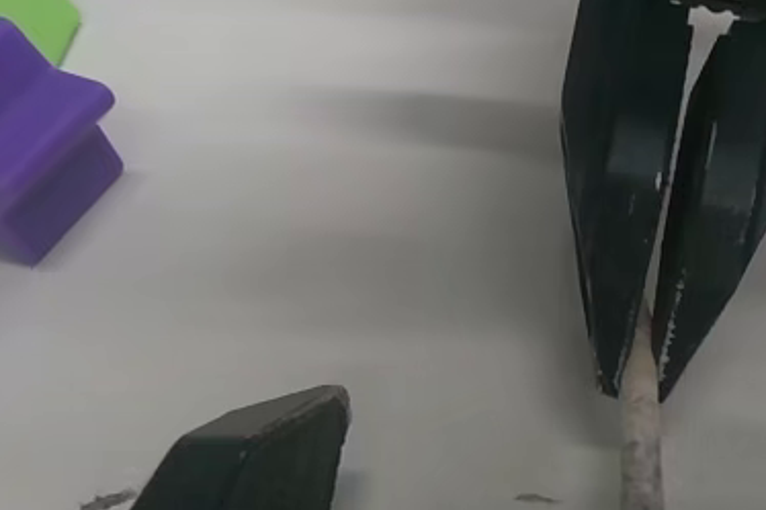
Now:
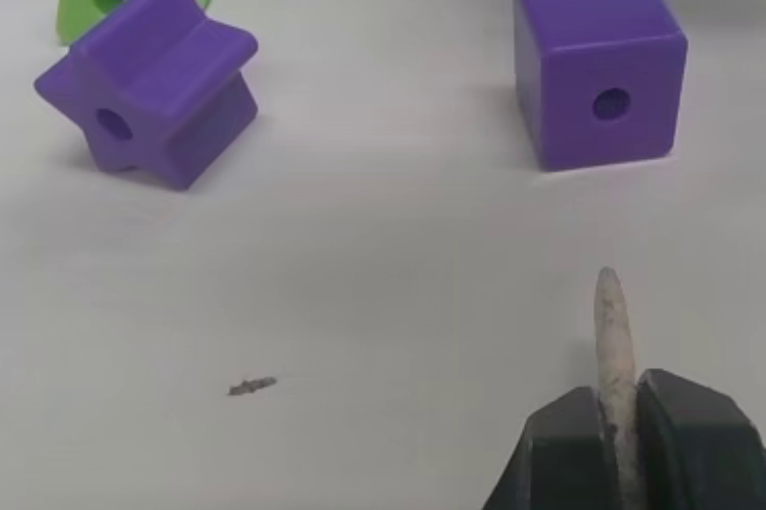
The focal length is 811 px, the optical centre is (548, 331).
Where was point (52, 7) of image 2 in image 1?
out of view
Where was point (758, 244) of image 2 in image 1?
hidden
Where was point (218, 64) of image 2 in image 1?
[64, 124]
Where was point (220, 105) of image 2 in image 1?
[73, 166]
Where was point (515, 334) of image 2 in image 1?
[407, 425]
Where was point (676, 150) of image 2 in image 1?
hidden
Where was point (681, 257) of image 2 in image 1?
hidden
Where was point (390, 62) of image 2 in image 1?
[274, 106]
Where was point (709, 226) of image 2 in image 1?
hidden
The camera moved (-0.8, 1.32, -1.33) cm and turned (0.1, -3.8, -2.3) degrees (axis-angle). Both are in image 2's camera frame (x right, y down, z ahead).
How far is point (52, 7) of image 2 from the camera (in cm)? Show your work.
In image 1: out of view, so can't triangulate
Depth: about 21.0 cm
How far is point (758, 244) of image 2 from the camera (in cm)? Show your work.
In image 1: hidden, so can't triangulate
Depth: about 15.2 cm
